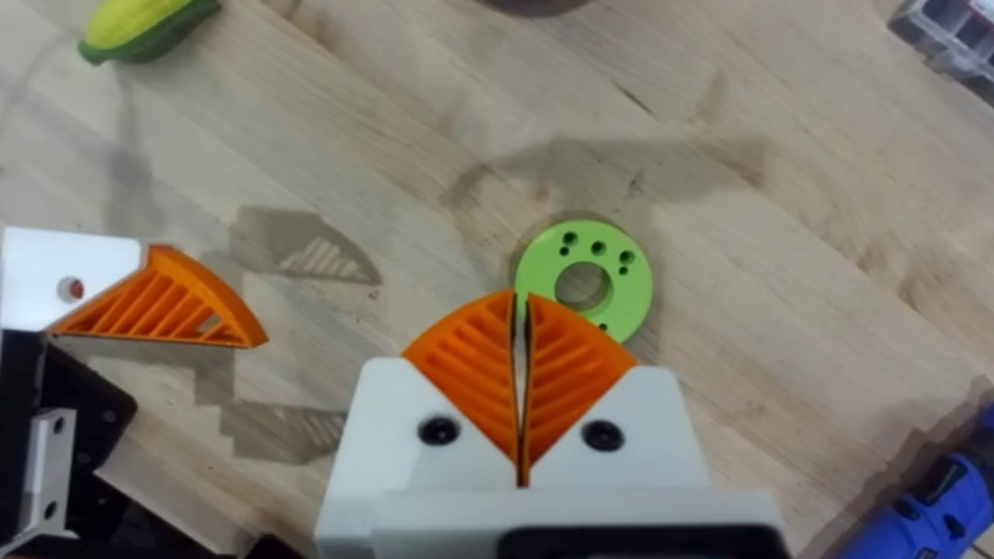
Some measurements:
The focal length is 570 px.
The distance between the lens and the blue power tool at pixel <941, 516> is 37 cm.
